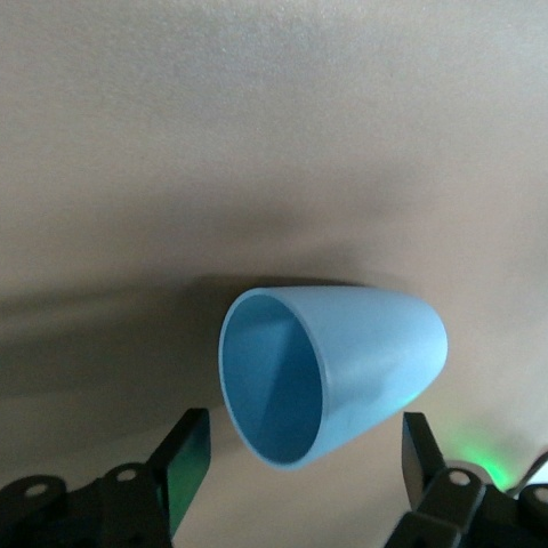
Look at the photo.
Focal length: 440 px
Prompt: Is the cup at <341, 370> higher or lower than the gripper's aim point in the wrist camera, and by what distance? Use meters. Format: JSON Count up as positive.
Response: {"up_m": 0.028}

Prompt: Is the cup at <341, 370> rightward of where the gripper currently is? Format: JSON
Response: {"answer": true}

